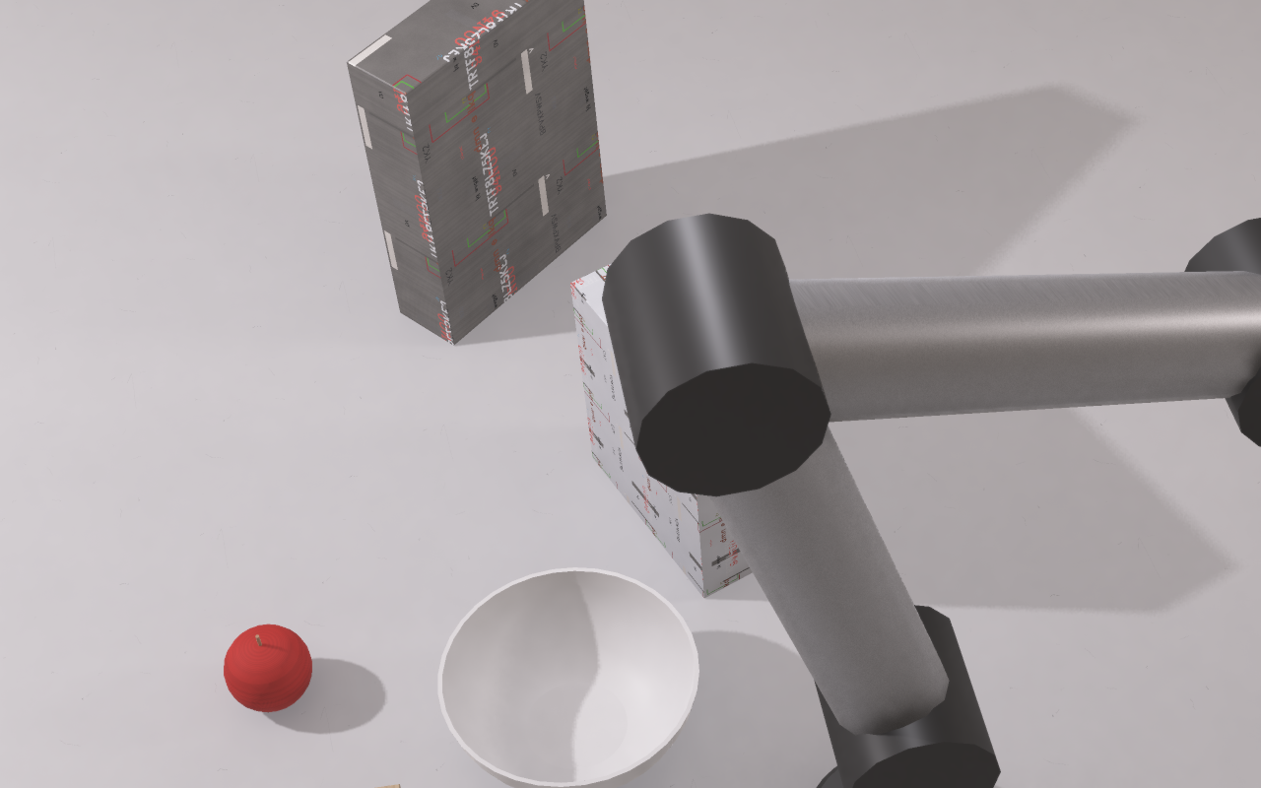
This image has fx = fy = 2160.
Comparing how far the spot at pixel (66, 295) and the bowl seen at (568, 680) are from the camera, the nearer is the bowl seen at (568, 680).
Comparing how far the spot at pixel (50, 25) and the box seen at (479, 151) are from the camera, the nearer is the box seen at (479, 151).
Comparing how far the spot at pixel (869, 536) and the spot at pixel (495, 770) are from the camera, the nearer is the spot at pixel (869, 536).
Judging by eye, the spot at pixel (1024, 181) is 1.80 m from the camera.
